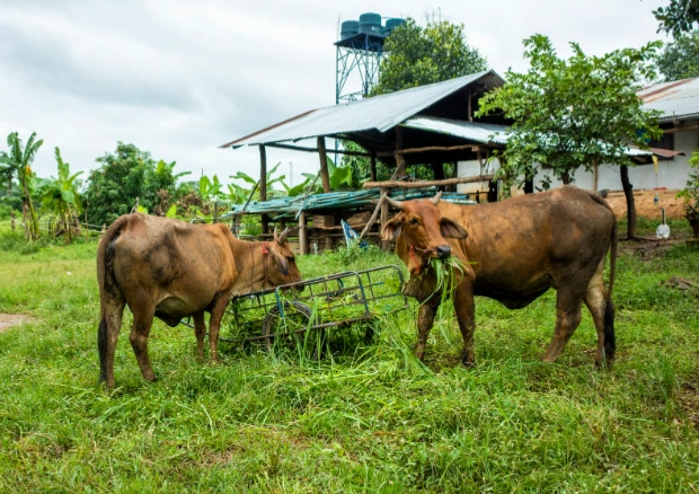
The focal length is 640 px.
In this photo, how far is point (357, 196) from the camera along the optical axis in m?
14.1

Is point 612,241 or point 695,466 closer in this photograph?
point 695,466

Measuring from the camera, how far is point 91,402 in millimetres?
4547

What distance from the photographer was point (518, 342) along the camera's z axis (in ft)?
19.1

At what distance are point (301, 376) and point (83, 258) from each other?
14.0m

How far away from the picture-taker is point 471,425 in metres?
3.77

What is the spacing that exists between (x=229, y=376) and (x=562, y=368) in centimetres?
255

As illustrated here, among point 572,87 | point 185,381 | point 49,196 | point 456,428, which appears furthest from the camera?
point 49,196

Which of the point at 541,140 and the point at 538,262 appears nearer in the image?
the point at 538,262

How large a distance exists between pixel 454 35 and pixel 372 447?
25.2 meters

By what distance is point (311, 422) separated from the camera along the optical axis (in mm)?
3996

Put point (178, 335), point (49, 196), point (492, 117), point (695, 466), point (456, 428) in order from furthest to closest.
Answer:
1. point (49, 196)
2. point (492, 117)
3. point (178, 335)
4. point (456, 428)
5. point (695, 466)

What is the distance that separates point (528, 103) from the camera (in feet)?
32.7

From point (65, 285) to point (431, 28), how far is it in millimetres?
20044

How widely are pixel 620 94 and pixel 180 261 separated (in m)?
7.40

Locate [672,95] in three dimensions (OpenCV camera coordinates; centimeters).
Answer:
(940, -441, 1855)

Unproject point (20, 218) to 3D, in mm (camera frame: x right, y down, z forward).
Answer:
(-13090, -1145, 25375)

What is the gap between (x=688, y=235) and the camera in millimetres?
13477

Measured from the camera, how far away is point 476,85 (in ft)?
49.4

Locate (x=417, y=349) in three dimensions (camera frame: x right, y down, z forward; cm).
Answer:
(57, 86, 534)

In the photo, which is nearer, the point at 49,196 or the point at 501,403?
the point at 501,403

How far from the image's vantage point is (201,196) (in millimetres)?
23984

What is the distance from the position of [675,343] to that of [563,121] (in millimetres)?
5153
